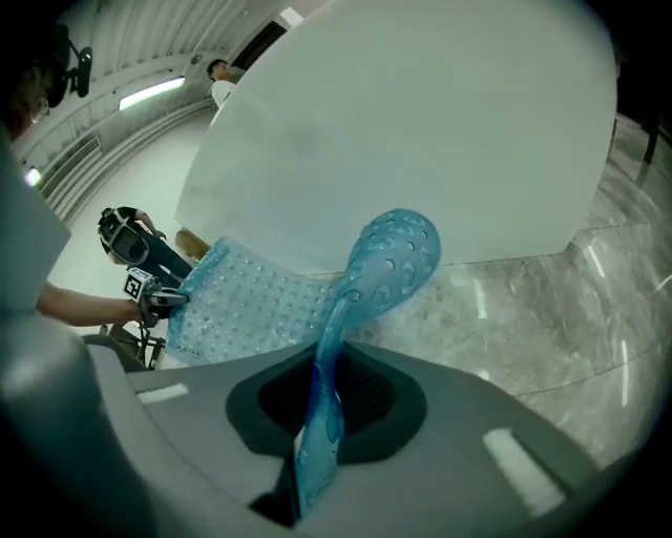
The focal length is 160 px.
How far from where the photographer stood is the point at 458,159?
0.710 feet

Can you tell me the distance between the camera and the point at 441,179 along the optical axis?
25.5cm

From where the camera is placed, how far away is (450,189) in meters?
0.264

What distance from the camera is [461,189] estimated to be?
0.256 m

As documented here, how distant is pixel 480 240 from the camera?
0.325 meters
